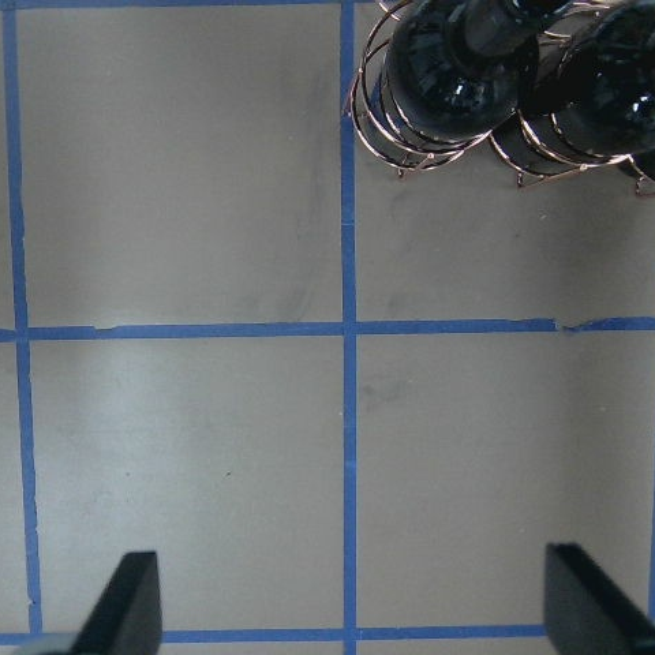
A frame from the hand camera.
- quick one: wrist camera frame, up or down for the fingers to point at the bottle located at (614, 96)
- Up
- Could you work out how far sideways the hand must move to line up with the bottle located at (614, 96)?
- Right by 13.5 cm
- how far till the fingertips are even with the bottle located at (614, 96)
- 14.9 cm
